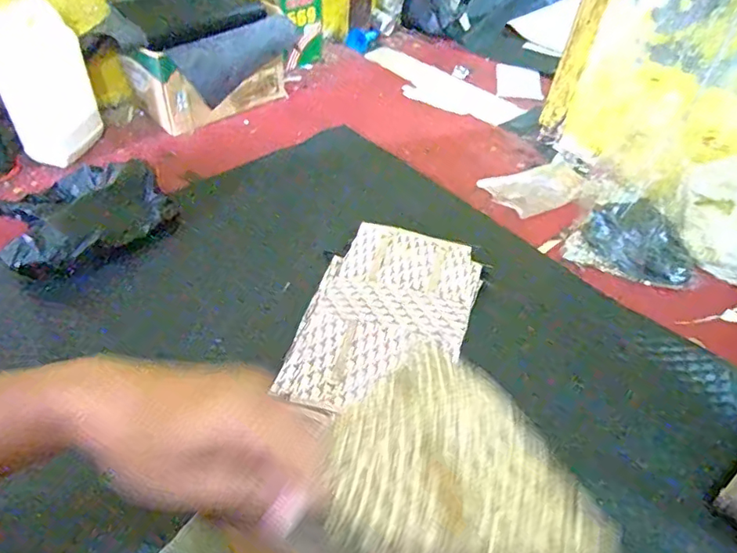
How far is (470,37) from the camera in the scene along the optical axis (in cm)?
204.4

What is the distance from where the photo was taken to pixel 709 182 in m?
1.162

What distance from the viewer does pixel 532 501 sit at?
72.7 cm

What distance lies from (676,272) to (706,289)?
0.243 feet

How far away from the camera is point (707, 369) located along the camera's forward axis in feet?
3.096

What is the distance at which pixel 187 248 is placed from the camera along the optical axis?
1.062 metres

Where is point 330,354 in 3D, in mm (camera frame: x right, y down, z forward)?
(-61, 122, 836)

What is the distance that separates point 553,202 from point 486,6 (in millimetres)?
1229

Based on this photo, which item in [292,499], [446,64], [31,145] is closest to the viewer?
[292,499]

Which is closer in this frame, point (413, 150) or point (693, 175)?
point (693, 175)

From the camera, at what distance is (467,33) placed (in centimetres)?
203.6

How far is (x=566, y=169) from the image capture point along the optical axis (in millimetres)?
1354

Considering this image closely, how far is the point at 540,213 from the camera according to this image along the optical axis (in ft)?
4.100

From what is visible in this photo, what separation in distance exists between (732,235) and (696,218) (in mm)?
70

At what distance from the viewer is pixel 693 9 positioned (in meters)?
1.100

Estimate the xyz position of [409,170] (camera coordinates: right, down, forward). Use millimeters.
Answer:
(88, -238, 1208)

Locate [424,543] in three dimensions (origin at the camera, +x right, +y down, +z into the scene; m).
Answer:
(0.066, 0.325, 0.658)

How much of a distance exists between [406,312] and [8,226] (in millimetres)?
852

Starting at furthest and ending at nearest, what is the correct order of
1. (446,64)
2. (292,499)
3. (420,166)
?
(446,64) > (420,166) > (292,499)

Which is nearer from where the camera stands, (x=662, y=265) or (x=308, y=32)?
(x=662, y=265)

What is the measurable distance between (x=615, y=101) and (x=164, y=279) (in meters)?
1.087

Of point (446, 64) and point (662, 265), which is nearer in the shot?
point (662, 265)

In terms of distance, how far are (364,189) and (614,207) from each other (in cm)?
51.3
